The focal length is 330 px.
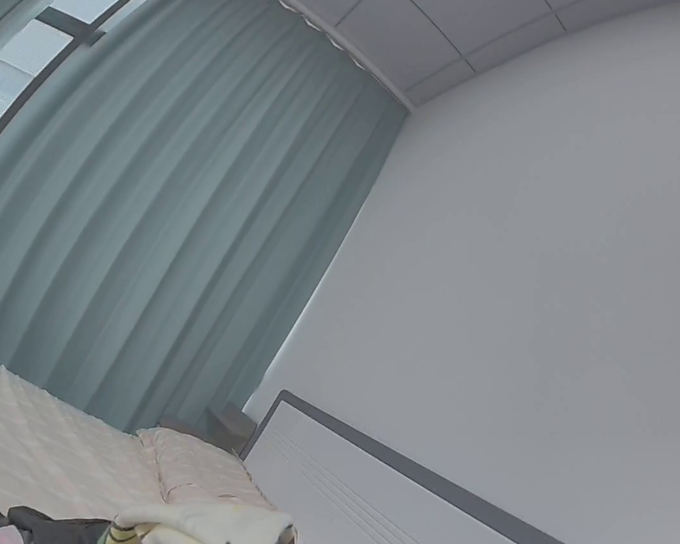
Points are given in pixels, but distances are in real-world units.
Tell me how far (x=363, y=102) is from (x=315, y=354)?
164.8cm

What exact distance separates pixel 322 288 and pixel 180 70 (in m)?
1.356

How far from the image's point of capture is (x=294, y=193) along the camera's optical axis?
5.904ft

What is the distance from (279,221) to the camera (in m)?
1.737

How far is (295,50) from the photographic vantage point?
75.43 inches

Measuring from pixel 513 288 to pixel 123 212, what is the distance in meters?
1.495

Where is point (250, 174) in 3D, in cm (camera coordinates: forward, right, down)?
(165.8, -42.5, -50.4)

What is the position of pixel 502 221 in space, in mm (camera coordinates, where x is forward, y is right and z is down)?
(1149, 552, -182)

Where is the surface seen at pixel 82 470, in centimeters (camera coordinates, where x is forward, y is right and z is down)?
(52.9, -59.1, 46.1)

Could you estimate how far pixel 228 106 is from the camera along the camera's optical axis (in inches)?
63.94

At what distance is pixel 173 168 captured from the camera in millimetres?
1431

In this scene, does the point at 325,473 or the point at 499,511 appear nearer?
the point at 499,511

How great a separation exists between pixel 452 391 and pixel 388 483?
290 millimetres

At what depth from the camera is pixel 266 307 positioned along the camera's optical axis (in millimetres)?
1674

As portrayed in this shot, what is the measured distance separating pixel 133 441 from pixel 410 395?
0.934 metres

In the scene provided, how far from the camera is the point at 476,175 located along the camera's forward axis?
1421mm

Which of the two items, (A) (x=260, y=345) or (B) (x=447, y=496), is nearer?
(B) (x=447, y=496)

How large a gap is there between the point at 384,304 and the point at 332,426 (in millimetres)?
513

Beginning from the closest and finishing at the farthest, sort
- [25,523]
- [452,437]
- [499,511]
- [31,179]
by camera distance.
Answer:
[25,523], [499,511], [452,437], [31,179]

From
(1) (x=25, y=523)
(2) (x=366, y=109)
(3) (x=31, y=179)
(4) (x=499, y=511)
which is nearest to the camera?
(1) (x=25, y=523)

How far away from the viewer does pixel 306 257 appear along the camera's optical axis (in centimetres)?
181.8

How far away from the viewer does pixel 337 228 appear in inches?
76.52
